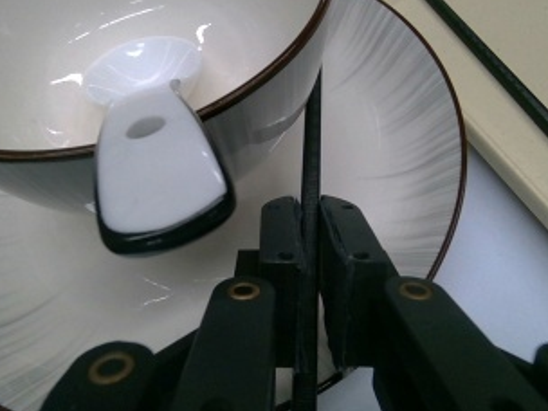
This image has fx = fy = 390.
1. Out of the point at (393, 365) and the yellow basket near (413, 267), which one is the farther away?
I don't see a yellow basket.
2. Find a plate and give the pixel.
(399, 154)
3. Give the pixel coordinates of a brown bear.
I don't see any brown bear in this image.
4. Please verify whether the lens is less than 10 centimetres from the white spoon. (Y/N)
Y
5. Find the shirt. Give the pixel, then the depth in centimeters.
I don't see the shirt anywhere in the frame.
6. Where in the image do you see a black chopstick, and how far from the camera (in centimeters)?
(310, 145), 10 centimetres
